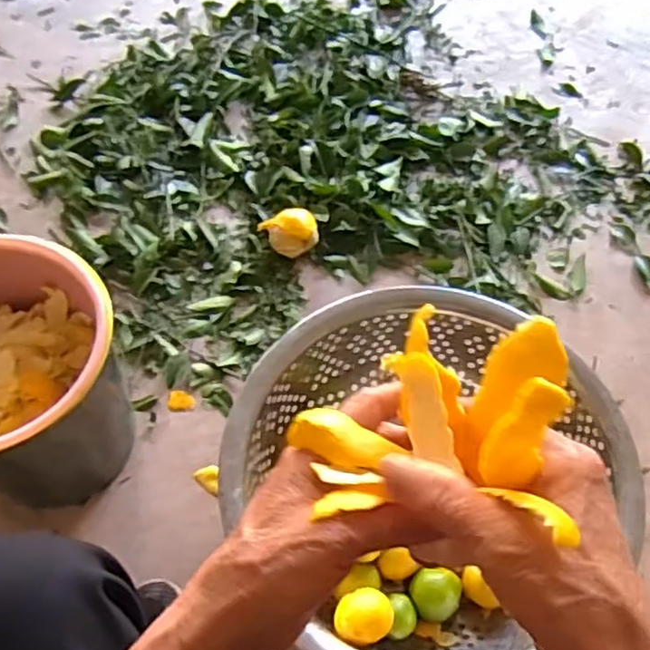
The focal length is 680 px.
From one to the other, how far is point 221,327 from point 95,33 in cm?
62.3

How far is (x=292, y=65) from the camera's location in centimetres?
114.8

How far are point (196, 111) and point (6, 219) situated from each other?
0.324 m

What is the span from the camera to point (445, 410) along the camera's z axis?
0.288 m

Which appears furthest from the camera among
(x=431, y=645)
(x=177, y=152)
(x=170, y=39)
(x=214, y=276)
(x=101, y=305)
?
(x=170, y=39)

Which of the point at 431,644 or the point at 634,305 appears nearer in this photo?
the point at 431,644

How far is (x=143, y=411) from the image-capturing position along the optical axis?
2.745ft

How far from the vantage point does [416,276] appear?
0.965m

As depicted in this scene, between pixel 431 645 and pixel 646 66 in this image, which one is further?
pixel 646 66

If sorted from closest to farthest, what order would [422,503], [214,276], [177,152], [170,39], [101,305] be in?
[422,503]
[101,305]
[214,276]
[177,152]
[170,39]

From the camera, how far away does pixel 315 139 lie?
1061 mm

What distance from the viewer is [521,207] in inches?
40.03

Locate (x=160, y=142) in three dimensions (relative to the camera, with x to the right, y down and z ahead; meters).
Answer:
(-0.243, -0.269, 1.044)

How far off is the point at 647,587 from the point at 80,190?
0.902 meters

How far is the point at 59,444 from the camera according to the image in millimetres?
686

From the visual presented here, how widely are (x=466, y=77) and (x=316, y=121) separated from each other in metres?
0.285

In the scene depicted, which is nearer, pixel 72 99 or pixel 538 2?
pixel 72 99

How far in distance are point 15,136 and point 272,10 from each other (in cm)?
48.1

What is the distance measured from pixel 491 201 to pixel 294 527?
82.5 centimetres

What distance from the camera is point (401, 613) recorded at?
2.254ft

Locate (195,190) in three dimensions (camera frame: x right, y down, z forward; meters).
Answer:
(-0.187, -0.193, 1.013)

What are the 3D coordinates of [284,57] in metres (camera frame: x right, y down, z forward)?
(-0.066, -0.440, 1.158)

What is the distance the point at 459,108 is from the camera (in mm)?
1124
